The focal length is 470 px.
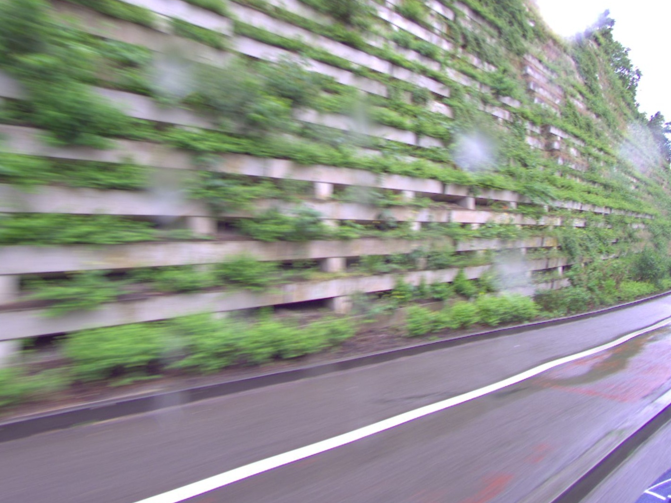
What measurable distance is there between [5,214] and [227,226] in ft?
9.31

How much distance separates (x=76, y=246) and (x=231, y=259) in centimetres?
191

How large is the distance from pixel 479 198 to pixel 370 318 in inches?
259

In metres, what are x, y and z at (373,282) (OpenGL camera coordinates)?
(0.61, -0.50, -8.03)

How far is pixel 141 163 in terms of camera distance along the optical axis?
5.45 m

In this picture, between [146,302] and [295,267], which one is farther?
[295,267]

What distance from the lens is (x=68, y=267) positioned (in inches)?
182

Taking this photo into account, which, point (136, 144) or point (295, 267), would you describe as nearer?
point (136, 144)

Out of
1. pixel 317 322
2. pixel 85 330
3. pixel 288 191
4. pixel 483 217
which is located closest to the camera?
pixel 85 330

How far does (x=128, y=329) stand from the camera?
5.22 m

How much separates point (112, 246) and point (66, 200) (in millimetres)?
656

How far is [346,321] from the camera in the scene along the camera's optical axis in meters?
7.19

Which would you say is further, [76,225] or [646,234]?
[646,234]

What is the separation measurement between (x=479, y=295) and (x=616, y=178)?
663 inches

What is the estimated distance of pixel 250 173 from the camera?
262 inches

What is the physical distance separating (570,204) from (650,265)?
22.6 ft

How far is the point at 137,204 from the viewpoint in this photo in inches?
208

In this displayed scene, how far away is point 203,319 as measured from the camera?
5.18 metres

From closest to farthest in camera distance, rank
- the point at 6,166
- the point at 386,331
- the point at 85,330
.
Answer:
the point at 6,166, the point at 85,330, the point at 386,331

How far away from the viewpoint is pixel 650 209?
28.8 m

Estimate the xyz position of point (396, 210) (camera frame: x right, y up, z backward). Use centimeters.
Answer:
(110, 72, -891)

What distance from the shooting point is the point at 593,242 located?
16512 mm

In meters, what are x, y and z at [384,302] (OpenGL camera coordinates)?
(0.82, -0.85, -8.28)
